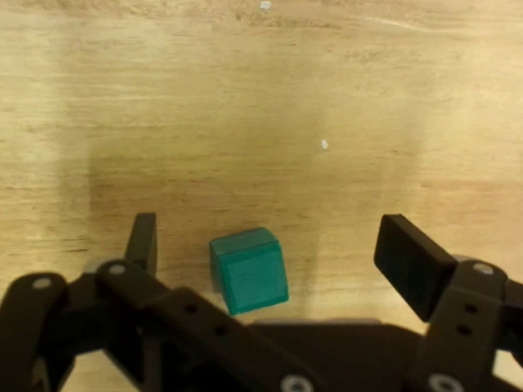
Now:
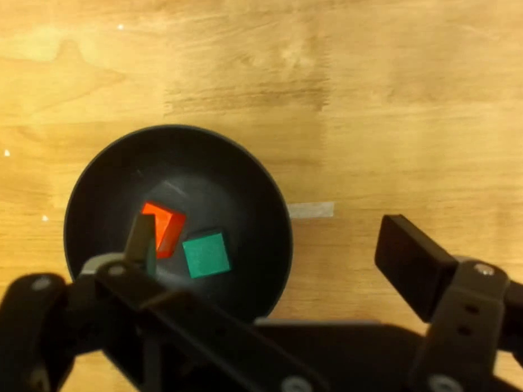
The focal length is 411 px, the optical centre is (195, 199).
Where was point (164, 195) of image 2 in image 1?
out of view
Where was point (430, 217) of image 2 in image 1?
[76, 200]
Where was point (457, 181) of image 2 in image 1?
[112, 145]
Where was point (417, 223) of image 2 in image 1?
[58, 209]
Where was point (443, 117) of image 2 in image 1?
[81, 37]
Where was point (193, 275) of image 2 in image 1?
out of view
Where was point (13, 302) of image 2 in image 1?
on the gripper
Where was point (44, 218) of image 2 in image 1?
out of view
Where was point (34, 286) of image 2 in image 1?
on the gripper
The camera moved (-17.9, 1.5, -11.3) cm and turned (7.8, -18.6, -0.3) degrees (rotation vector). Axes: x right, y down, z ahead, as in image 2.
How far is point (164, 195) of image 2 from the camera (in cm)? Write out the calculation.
Match in image 1: out of view, so can't triangulate
Estimated depth ≈ 36.1 cm
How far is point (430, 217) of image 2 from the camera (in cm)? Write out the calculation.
Match in image 1: (76, 200)
Lens distortion: small
Without the rotation = (76, 200) rotated by (-7.8, 18.6, 0.3) degrees = (212, 255)
Shift in x = 212 − 430 = -218 px
Pixels from centre = 212 − 195 = 17 px
Depth = (focal length × move right − pixels from centre × move ahead) / shift = (411 × (-17.9) − 17 × (-11.3)) / (-218) = (-7356.9 − (-192.1)) / (-218) = -7164.8 / (-218) = 32.9 cm
